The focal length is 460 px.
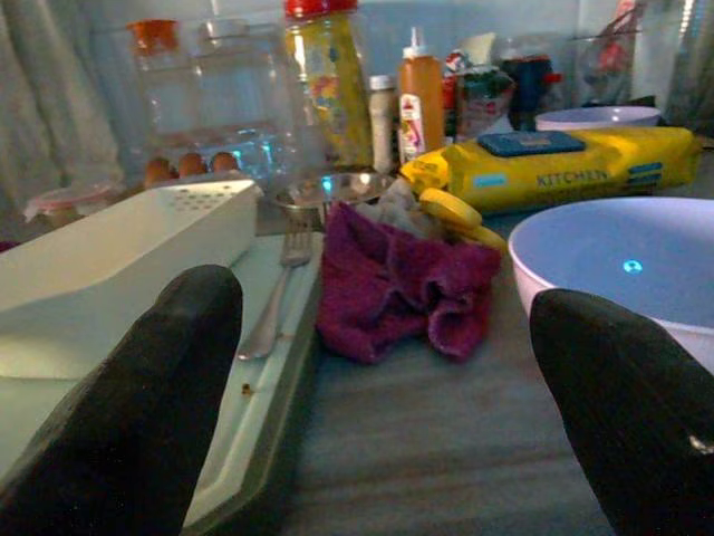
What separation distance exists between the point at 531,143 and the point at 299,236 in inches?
9.10

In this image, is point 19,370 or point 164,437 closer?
point 164,437

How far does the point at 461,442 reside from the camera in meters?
0.181

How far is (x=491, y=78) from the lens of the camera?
0.551 m

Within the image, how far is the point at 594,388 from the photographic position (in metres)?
0.076

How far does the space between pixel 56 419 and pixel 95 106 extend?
0.756m

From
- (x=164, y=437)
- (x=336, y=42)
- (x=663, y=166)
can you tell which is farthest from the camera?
(x=336, y=42)

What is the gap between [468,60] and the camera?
22.54 inches

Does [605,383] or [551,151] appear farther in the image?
[551,151]

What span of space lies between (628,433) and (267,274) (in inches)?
10.26

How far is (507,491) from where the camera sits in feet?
0.519

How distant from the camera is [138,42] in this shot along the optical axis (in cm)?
61.9

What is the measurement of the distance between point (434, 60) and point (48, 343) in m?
0.459

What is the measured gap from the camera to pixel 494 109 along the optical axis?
560 millimetres

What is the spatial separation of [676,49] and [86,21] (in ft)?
2.724

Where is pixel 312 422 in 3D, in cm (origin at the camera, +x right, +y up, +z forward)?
(-2.2, -6.9, 20.0)

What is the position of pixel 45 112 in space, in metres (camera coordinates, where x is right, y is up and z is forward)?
(-0.478, 0.232, 0.678)

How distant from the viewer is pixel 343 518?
156 mm

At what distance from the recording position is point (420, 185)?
16.41 inches

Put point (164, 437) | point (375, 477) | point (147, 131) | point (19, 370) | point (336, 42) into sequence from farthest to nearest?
1. point (147, 131)
2. point (336, 42)
3. point (19, 370)
4. point (375, 477)
5. point (164, 437)

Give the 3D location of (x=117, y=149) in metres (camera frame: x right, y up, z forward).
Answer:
(-0.379, 0.182, 0.698)

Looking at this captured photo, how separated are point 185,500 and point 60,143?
79.7 centimetres

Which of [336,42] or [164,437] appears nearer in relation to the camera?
[164,437]
